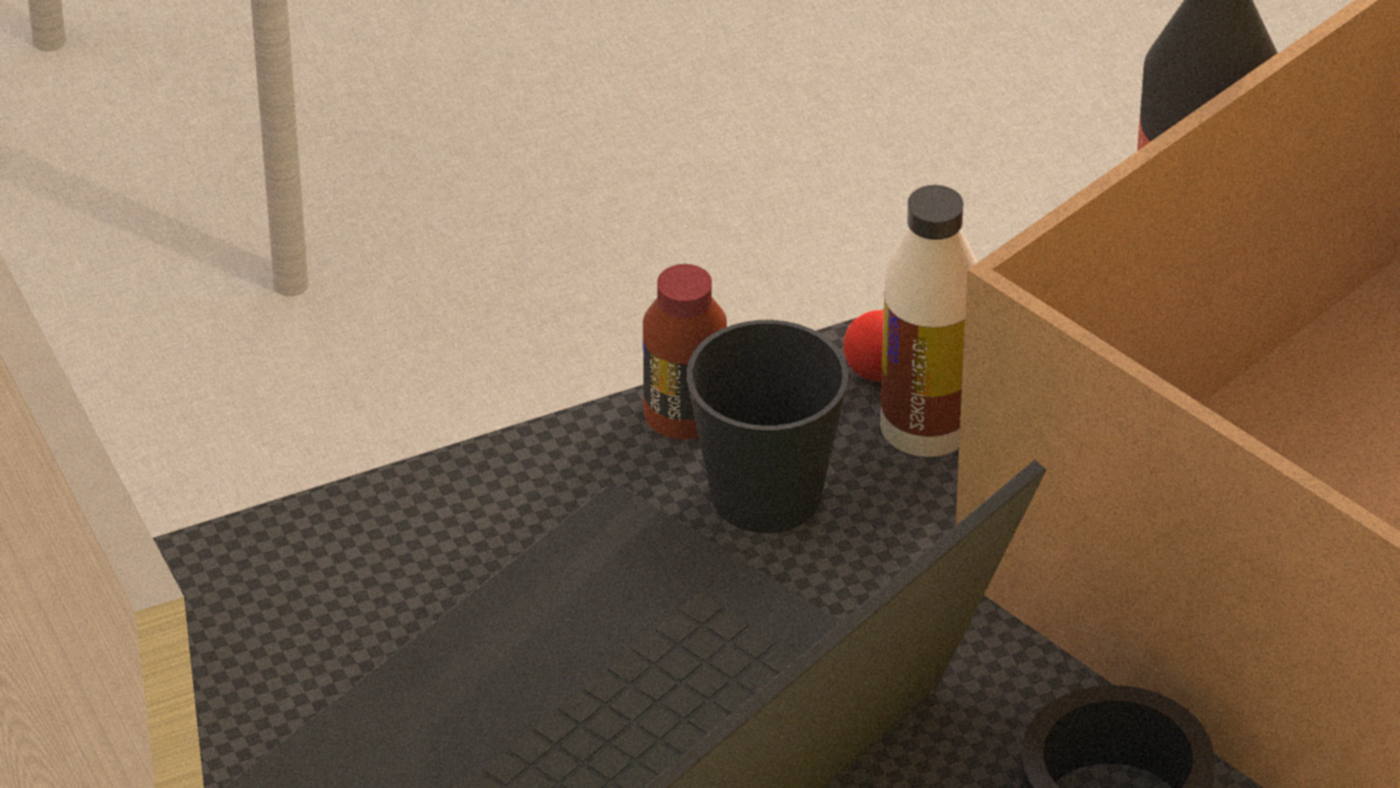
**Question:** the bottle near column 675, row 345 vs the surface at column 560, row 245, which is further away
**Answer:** The surface at column 560, row 245 is the more distant one.

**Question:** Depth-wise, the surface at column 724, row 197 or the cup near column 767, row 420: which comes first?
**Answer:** The cup near column 767, row 420, I think.

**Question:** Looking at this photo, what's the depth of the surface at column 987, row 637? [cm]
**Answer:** Roughly 270 centimetres from the viewpoint.

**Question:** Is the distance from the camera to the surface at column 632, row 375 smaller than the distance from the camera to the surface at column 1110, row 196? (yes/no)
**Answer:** no

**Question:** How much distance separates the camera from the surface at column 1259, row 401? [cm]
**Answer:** Around 282 centimetres.

